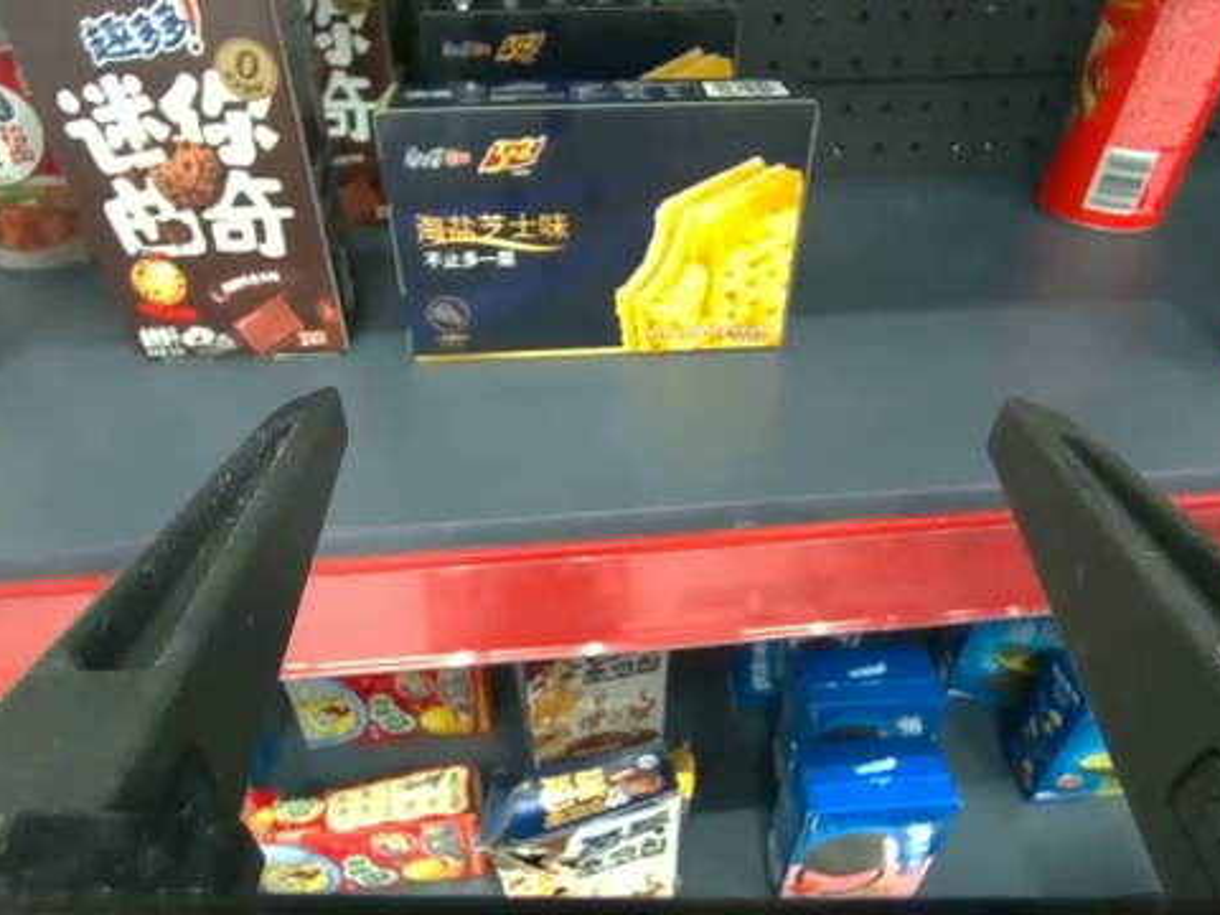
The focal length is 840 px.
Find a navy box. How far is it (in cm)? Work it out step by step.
Pixel: (606, 230)
Endpoints: (390, 226), (804, 212)
Apparent size = √((804 - 390)² + (226 - 212)²) = 414 px
True size ≈ 14.9 cm
Depth = focal length × true size / apparent size = 840 × 14.9 / 414 = 30.2 cm
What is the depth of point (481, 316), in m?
0.315
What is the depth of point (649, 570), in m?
0.264
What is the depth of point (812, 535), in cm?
26.9
